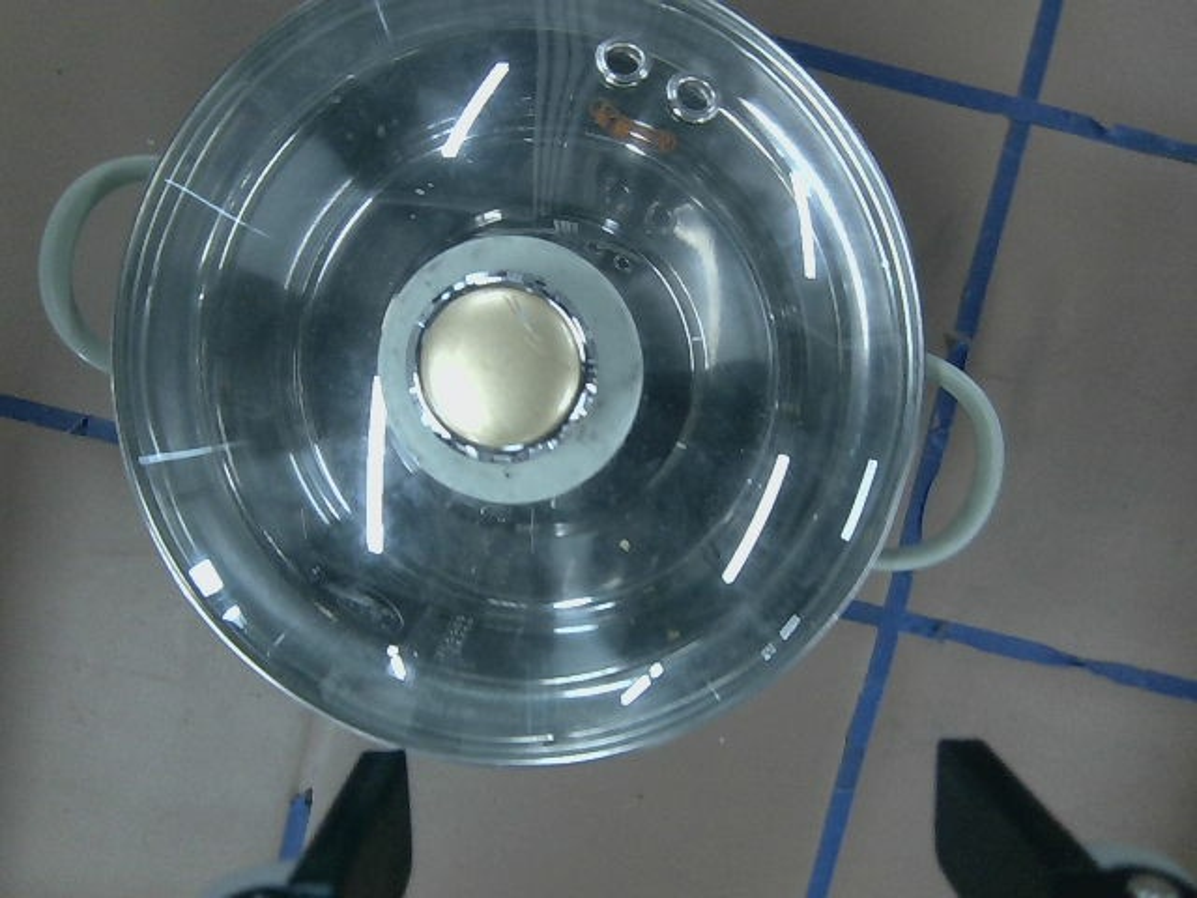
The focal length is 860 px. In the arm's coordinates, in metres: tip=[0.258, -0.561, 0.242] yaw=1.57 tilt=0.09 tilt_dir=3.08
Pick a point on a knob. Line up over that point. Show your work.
Knob: pixel (498, 367)
Going straight down, the gripper lands at: (628, 575)
Error right in the picture ≈ -0.035 m
Error up in the picture ≈ 0.078 m
Picture right, in the arm's axes = (cos(yaw), sin(yaw)) = (cos(1.57), sin(1.57)) = (0.001, 1.000)
Picture up, in the arm's axes = (-sin(yaw), cos(yaw)) = (-1.000, 0.001)
Move = error right · picture right + error up · picture up = -0.035 · (0.001, 1.000) + 0.078 · (-1.000, 0.001) = (-0.078, -0.035) m
Goal = tip + move = (0.258, -0.561) + (-0.078, -0.035) = (0.180, -0.596) m
Length of the move = √((-0.078)² + (-0.035)²) = 0.085 m
Lined up before the move (within 0.02 m)? 0.085 ≥ 0.02, so no
